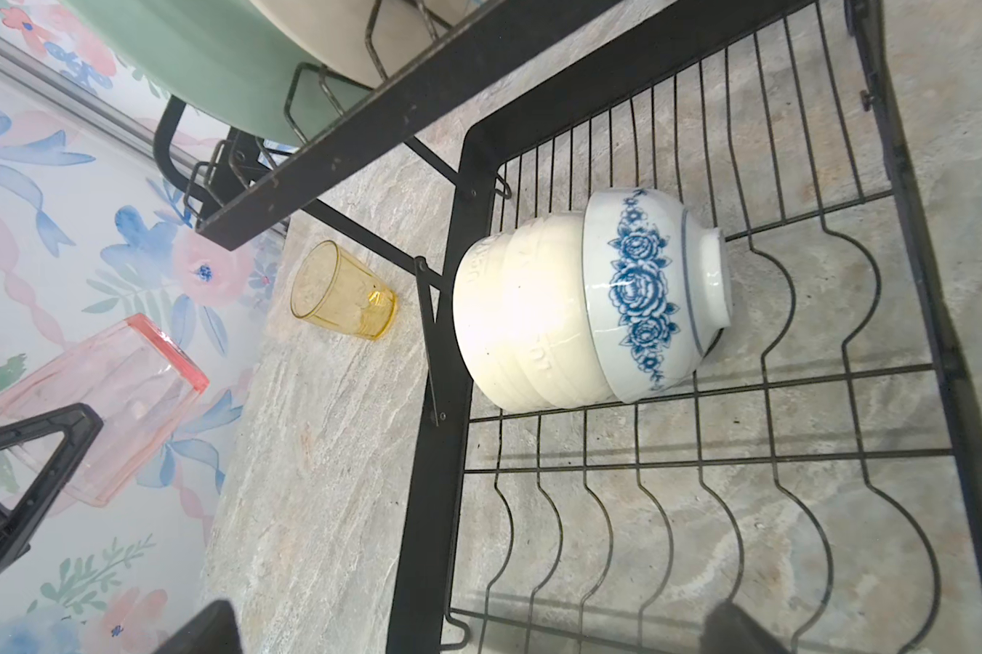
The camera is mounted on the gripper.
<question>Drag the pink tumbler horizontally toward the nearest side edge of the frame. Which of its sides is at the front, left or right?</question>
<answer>left</answer>
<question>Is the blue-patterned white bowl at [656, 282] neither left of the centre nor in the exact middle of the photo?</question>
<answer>yes</answer>
